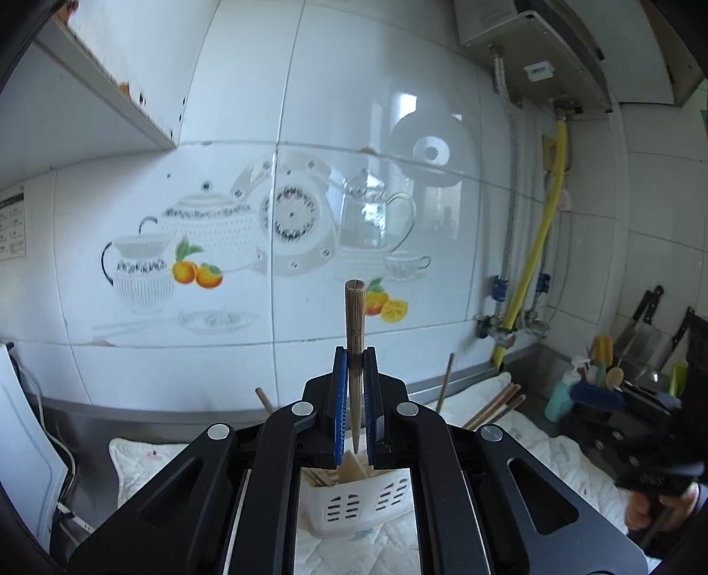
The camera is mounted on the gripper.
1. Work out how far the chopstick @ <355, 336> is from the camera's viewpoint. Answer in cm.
11 centimeters
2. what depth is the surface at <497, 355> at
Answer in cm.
52 centimeters
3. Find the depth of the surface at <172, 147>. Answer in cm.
23 centimeters
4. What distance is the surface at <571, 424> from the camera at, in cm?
42 centimeters
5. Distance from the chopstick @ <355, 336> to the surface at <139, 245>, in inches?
12 inches
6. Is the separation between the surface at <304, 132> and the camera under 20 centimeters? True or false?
false
